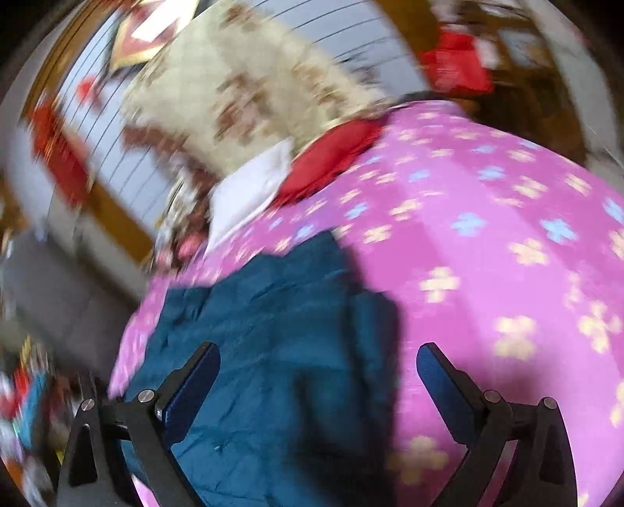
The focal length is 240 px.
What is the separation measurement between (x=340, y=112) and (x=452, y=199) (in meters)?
0.630

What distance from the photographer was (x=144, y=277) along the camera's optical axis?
4.858 ft

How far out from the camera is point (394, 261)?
0.909 feet

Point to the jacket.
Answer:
[265,320]

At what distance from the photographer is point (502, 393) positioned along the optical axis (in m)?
0.119

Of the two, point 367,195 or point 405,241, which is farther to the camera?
point 367,195

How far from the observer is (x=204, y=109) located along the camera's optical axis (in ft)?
2.541

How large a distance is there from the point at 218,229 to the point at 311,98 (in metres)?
0.688

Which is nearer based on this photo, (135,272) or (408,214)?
(408,214)

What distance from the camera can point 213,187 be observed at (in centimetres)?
99.8

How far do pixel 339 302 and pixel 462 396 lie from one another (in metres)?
0.151

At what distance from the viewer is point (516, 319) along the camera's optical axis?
14.4 cm

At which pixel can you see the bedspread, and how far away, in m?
(488, 234), 0.213 m

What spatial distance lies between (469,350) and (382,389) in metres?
0.077

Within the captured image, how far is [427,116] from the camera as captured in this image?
1.644ft

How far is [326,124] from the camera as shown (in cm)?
81.8

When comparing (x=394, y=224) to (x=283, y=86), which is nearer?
(x=394, y=224)

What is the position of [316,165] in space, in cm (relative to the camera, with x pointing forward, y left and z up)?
(62.1, -0.6, 31.4)

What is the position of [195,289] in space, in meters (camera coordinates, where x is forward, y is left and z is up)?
(0.328, 0.178, -0.018)
